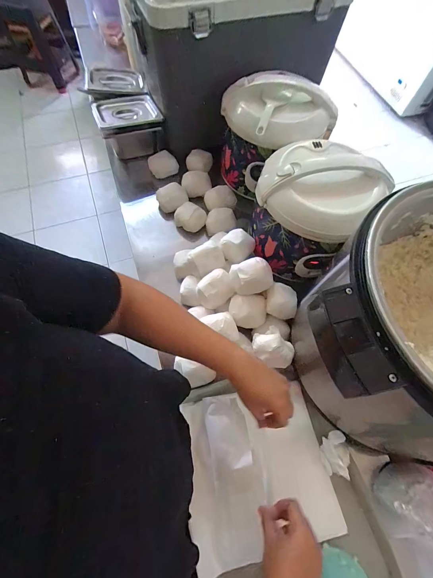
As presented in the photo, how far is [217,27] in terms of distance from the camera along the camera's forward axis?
586 mm

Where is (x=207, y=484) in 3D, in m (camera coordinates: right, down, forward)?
(-0.015, 0.346, 0.473)

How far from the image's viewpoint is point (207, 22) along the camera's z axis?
22.36 inches

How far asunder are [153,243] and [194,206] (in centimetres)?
14.4

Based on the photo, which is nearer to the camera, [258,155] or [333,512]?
[333,512]

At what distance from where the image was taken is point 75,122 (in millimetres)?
2044

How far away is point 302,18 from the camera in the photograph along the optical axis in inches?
25.58

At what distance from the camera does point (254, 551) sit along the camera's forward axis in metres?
0.424

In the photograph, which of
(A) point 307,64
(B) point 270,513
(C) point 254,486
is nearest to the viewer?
(B) point 270,513

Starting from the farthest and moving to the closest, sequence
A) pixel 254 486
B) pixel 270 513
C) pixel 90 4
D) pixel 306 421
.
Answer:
pixel 90 4 → pixel 306 421 → pixel 254 486 → pixel 270 513

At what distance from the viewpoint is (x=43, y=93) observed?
2.056 m

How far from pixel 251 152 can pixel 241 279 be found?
0.321 metres

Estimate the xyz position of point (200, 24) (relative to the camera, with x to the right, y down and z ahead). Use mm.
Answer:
(-35, -568, 573)

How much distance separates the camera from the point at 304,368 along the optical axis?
0.523 m

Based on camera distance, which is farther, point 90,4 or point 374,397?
point 90,4

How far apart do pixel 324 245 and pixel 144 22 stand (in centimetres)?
63.8

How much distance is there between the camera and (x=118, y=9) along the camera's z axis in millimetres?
897

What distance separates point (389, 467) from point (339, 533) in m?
0.146

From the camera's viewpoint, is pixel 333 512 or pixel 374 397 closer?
pixel 374 397

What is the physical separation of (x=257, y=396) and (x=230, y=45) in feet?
2.695

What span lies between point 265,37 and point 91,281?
76.0 centimetres

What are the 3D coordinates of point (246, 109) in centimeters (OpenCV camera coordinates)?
(6.9, -41.4, 61.6)

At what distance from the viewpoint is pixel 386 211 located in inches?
13.82
